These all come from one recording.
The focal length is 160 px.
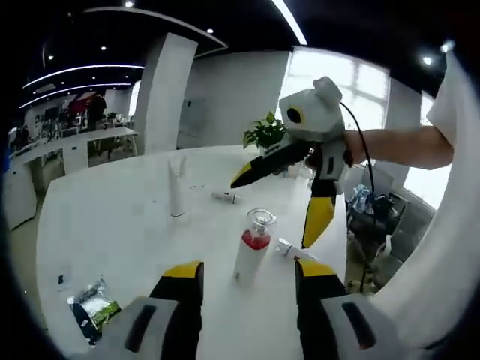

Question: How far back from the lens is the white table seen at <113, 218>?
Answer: About 33.3 cm

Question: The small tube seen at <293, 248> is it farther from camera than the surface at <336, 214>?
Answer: No

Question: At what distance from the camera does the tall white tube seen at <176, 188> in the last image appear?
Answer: About 35.0 cm

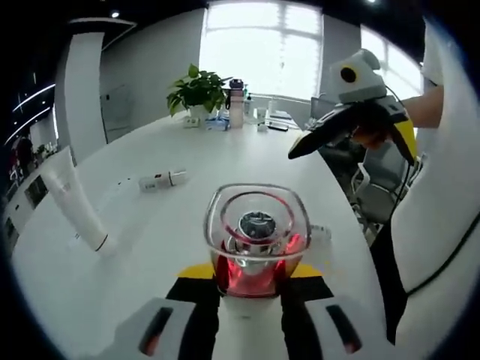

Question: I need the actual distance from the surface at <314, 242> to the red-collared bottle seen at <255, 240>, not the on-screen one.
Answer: About 21.3 cm

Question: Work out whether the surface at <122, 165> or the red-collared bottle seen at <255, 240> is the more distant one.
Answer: The surface at <122, 165>

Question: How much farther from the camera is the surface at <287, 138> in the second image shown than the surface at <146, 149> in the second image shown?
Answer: About 15.0 cm

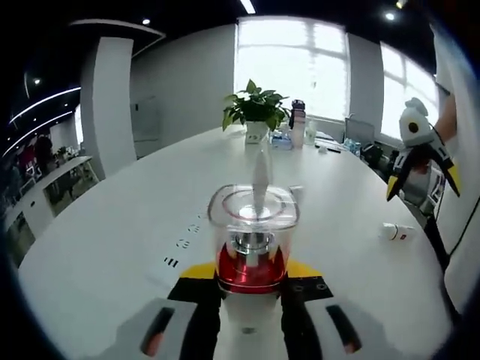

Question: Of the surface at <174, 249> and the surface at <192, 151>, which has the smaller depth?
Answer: The surface at <174, 249>

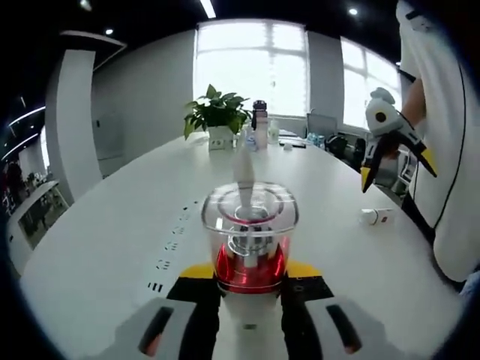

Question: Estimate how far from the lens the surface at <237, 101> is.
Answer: About 79.3 cm

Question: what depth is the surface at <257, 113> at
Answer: About 77.1 cm

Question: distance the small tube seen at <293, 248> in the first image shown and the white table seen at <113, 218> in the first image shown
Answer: About 51.0 cm

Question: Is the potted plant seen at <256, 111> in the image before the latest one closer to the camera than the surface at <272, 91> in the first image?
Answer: Yes

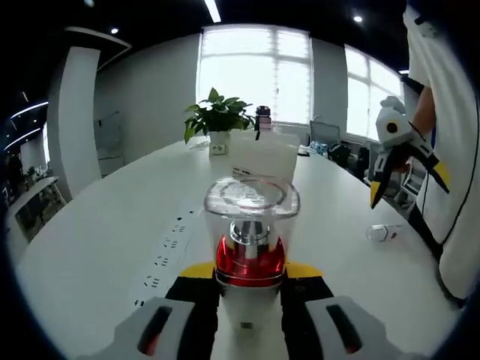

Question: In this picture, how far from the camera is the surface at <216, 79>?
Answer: About 185.5 cm

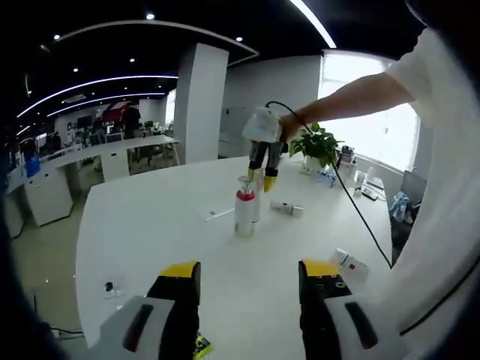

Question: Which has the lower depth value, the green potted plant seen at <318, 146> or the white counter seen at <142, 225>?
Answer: The white counter

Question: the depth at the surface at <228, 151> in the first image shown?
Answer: About 133.3 cm

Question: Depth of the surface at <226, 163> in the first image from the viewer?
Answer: About 97.5 cm

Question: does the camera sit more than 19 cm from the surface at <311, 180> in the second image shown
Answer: Yes

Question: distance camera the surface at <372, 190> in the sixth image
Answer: About 94.4 cm

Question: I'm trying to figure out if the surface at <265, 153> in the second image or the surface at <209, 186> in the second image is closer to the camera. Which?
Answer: The surface at <209, 186> in the second image

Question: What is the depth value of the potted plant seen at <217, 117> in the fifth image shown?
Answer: About 75.4 cm

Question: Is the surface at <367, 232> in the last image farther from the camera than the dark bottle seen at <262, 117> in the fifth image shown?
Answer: No

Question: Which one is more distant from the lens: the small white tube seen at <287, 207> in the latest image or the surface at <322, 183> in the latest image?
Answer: The surface at <322, 183> in the latest image

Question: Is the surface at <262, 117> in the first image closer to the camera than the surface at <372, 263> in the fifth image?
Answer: No

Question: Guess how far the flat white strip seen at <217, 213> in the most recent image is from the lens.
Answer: About 51.7 cm

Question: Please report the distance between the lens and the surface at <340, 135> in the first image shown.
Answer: About 17.6 cm

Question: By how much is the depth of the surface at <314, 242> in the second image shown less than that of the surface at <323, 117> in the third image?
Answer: 169.4 cm

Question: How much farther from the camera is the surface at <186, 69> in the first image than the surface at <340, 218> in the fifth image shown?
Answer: 171.4 cm

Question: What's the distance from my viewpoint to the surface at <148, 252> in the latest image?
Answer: About 31.6 cm

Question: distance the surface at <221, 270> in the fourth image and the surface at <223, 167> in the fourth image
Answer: About 53.1 cm

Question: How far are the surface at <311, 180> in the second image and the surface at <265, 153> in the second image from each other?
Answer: About 19.0 cm

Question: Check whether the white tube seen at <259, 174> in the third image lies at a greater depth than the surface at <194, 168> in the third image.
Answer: No

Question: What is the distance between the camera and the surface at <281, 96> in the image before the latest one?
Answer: About 198.4 cm

